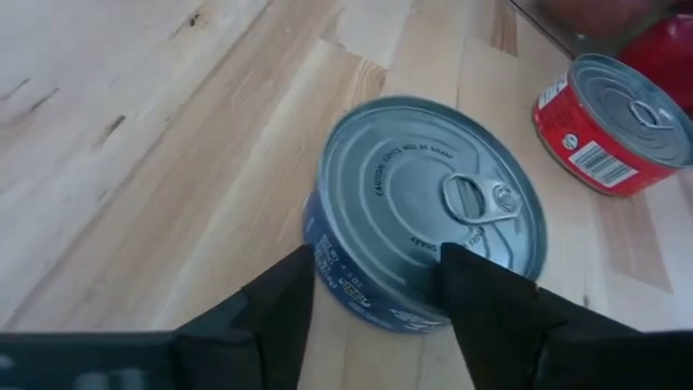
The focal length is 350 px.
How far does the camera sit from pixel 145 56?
4.72 inches

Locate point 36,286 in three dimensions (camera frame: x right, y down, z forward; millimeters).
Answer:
(-75, 21, 83)

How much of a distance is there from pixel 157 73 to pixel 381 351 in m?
0.115

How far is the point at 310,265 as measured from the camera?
0.306ft

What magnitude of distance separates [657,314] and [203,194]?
0.169 m

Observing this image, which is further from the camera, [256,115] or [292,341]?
[256,115]

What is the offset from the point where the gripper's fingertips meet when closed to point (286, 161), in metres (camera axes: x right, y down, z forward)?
(-0.031, -0.031, 0.007)

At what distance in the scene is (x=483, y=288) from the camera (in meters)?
0.078

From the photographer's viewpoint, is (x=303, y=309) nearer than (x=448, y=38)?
Yes

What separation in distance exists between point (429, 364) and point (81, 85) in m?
0.136

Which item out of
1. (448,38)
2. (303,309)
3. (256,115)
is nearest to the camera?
(303,309)

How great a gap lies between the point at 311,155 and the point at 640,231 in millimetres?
144

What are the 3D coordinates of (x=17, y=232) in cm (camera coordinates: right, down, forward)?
(-8.3, 0.9, 8.7)

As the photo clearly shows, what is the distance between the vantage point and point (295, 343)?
80 mm

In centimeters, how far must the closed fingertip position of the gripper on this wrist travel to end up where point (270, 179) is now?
4.3

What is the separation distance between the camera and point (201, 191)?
0.105m

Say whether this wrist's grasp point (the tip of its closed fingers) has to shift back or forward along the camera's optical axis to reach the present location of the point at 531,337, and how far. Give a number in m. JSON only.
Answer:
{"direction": "back", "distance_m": 0.047}

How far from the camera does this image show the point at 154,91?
115 mm

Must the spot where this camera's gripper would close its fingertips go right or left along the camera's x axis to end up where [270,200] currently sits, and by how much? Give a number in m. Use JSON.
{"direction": "left", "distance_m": 0.035}

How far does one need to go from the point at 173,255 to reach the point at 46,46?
8.3 centimetres

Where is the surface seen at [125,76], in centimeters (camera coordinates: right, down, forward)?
(-7.4, -4.0, 11.4)

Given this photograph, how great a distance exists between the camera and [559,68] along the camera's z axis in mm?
190

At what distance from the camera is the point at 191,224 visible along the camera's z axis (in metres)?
0.100

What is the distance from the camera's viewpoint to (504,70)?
174 mm

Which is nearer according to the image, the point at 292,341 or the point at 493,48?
the point at 292,341

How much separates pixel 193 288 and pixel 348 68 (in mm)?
101

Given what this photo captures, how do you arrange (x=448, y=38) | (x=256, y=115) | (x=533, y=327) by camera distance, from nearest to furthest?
1. (x=533, y=327)
2. (x=256, y=115)
3. (x=448, y=38)
